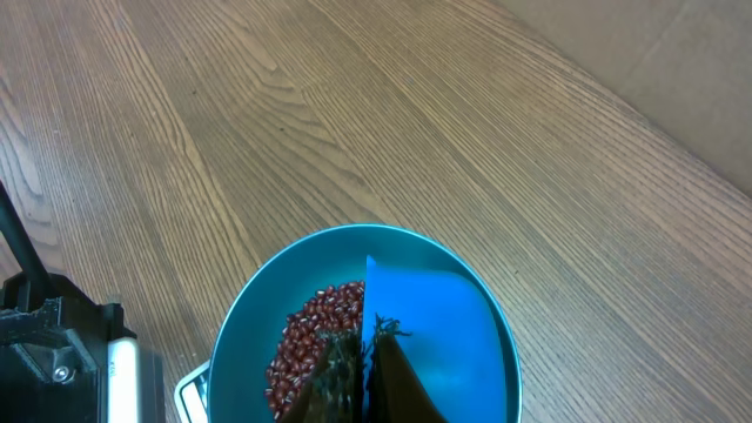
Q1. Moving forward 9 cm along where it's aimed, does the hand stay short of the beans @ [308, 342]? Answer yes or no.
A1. yes

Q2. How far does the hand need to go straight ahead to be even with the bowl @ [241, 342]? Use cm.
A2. 10.5 cm

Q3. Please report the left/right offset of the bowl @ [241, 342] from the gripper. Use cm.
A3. 8.1 cm left

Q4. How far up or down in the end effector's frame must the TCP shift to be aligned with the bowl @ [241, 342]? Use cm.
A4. 9.9 cm down

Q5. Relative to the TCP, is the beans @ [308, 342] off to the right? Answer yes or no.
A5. no

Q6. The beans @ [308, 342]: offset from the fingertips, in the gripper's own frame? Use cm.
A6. 4.4 cm left, 11.7 cm down, 12.4 cm forward

